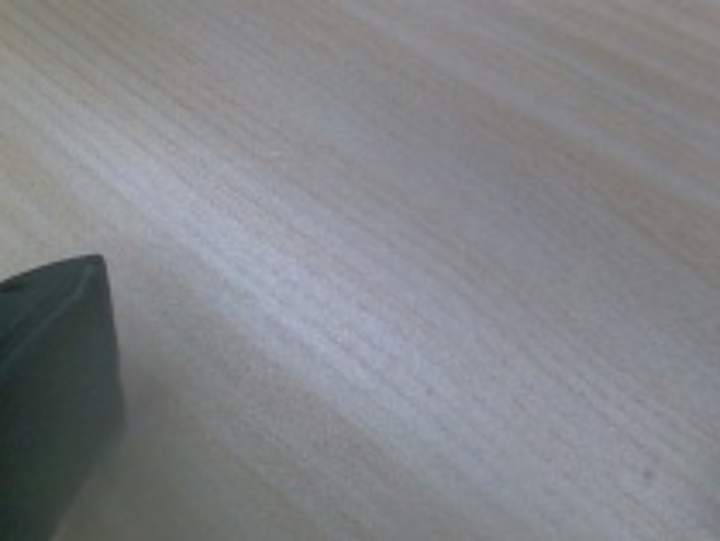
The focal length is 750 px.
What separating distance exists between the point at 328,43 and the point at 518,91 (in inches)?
1.25

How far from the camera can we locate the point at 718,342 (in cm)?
9.6

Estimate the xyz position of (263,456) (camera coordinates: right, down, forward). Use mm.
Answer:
(-11, 23, 93)

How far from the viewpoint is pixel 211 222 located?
108mm

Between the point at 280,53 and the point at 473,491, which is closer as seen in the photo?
the point at 473,491

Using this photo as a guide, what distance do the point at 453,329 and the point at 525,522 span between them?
2.5cm

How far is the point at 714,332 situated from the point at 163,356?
0.072 metres

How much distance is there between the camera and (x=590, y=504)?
8.8 centimetres

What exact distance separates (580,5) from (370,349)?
0.069m

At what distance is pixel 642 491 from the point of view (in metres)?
0.088

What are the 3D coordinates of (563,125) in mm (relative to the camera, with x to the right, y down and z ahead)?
(31, -22, 111)

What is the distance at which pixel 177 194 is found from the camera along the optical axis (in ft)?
0.362

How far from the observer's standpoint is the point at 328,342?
9.9 cm

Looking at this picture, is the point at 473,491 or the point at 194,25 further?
the point at 194,25

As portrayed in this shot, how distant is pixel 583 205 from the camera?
106 mm

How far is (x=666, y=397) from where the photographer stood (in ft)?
0.305

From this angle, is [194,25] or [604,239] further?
[194,25]

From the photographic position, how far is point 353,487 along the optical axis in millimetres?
91

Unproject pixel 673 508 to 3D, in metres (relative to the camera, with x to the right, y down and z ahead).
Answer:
(0.037, 0.028, 0.088)

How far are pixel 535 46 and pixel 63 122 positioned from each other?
0.075 metres
